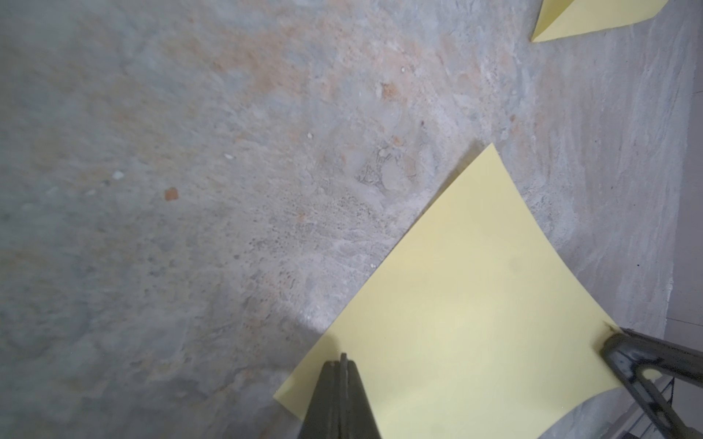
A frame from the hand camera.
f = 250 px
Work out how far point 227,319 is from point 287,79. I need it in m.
0.072 m
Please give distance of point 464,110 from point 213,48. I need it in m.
0.106 m
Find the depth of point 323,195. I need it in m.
0.086 m
